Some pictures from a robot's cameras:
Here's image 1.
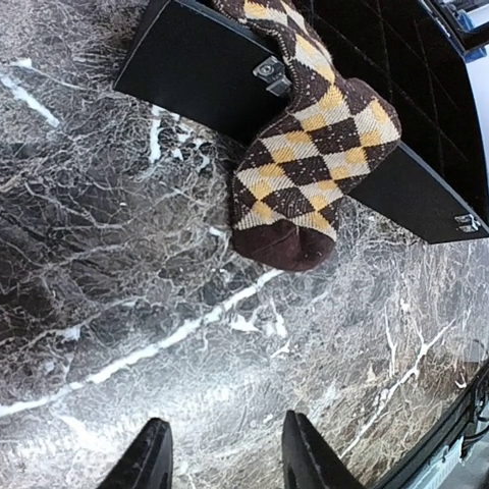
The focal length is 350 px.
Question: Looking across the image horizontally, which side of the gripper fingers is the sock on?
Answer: right

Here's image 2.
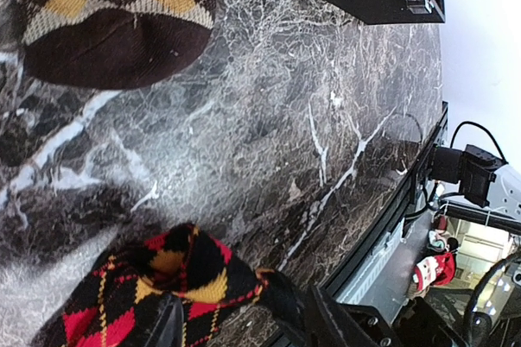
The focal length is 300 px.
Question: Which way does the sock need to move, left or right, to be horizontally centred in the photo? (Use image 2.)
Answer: right

